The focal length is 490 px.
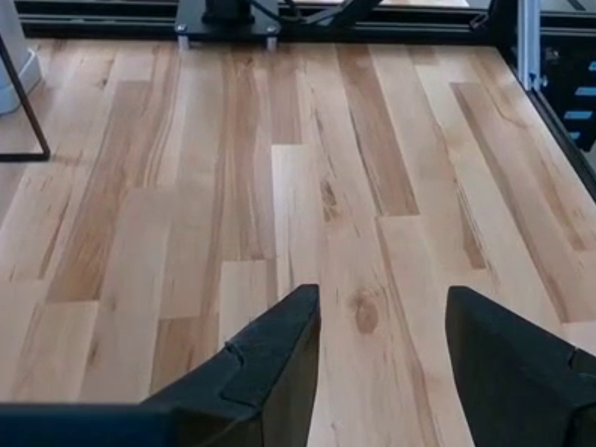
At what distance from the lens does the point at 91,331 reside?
0.360m

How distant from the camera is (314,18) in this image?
621 millimetres

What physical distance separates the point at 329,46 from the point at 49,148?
0.351 meters

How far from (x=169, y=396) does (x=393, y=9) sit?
68.8 cm

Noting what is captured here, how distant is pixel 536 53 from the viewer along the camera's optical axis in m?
0.589

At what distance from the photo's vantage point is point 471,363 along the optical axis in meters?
0.088

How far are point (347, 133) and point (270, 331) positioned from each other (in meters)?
0.452

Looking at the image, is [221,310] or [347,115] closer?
[221,310]

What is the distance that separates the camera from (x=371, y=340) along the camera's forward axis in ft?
1.175

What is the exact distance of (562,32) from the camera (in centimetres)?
64.5

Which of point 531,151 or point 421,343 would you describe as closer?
point 421,343

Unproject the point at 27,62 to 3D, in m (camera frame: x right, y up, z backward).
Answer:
(-0.281, 0.169, -0.539)

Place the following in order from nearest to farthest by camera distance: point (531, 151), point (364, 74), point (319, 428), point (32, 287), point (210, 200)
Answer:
point (319, 428) < point (32, 287) < point (210, 200) < point (531, 151) < point (364, 74)

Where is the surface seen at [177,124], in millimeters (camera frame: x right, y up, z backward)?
(-122, 102, -516)

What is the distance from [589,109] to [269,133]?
53.9 centimetres

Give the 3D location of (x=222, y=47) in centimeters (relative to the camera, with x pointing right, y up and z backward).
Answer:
(-9.2, 21.8, -61.8)

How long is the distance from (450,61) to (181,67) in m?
0.336

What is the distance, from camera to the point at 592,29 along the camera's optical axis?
2.151 ft

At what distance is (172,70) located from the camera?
0.581 meters

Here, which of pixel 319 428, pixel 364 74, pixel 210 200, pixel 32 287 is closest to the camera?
pixel 319 428

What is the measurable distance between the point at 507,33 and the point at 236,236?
0.474 metres

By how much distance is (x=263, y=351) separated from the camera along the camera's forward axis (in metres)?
0.073

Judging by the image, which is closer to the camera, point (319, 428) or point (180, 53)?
point (319, 428)
